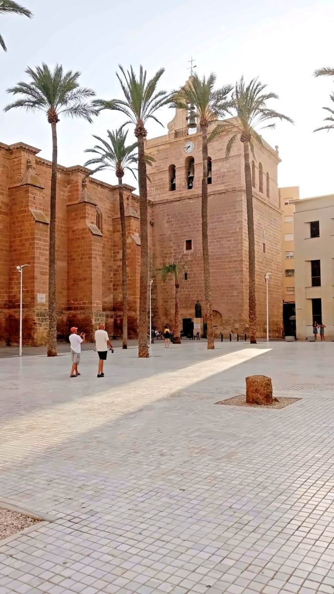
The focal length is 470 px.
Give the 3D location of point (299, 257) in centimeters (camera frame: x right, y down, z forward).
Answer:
(900, -269, 3195)

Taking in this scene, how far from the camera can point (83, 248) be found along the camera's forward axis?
31.0 metres

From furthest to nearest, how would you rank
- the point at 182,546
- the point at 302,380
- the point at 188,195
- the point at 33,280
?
1. the point at 188,195
2. the point at 33,280
3. the point at 302,380
4. the point at 182,546

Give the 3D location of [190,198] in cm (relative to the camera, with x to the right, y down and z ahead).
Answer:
(193, -806, 3838)

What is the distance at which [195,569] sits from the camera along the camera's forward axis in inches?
106

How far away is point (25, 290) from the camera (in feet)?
86.6

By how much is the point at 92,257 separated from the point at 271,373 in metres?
20.2

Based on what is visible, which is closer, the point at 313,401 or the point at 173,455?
the point at 173,455

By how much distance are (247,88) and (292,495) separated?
974 inches

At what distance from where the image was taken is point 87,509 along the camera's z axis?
363 centimetres

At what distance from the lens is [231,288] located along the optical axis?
35281mm

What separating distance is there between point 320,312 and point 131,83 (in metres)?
19.1

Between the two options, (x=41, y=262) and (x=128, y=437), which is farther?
(x=41, y=262)

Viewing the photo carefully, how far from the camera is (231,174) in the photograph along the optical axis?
36.3 m

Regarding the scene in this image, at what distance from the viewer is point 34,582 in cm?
260

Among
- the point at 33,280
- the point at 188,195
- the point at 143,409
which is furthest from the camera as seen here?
the point at 188,195

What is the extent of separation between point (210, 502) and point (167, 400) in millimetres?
4825

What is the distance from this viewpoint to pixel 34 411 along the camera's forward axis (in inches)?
301

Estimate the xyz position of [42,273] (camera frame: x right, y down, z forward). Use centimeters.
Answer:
(-713, -136, 2686)

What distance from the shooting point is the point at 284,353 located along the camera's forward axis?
63.5 feet

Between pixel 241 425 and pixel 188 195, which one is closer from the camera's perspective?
pixel 241 425

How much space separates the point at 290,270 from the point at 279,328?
11.4 metres

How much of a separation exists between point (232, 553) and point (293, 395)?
6185mm
